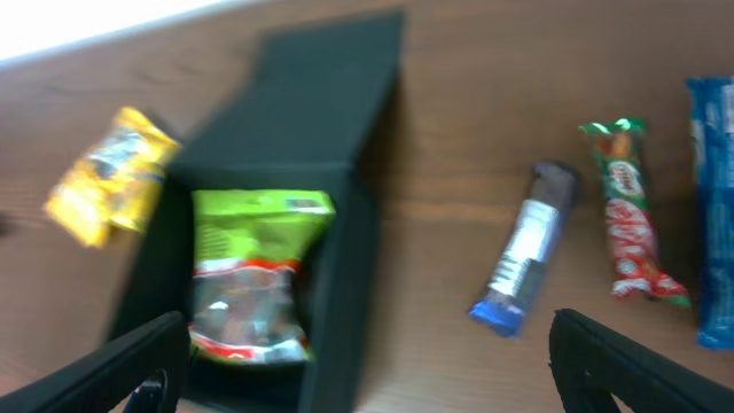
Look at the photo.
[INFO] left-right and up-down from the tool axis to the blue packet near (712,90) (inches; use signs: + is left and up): -9.4, 1.5
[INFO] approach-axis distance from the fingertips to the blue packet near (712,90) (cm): 19.2
